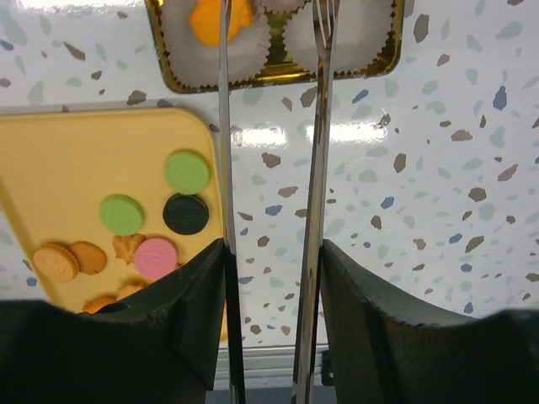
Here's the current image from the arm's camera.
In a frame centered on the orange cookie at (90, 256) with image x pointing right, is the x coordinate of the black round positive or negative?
positive
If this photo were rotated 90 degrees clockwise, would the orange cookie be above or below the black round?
above
